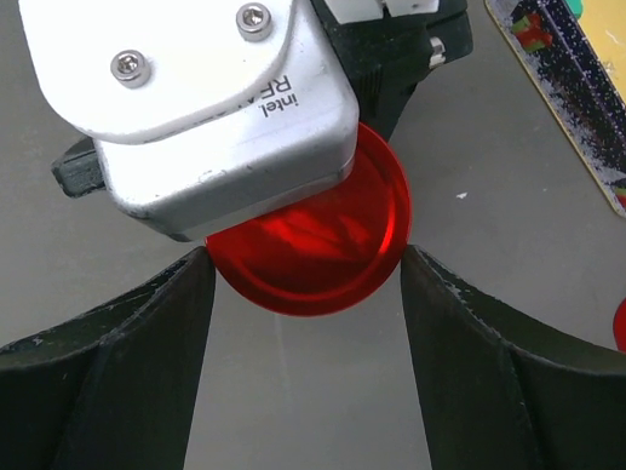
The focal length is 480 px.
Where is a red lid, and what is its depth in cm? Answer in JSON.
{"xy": [315, 256], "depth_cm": 14.5}
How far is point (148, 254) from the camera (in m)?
0.26
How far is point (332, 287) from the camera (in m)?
0.14
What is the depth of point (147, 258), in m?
0.26
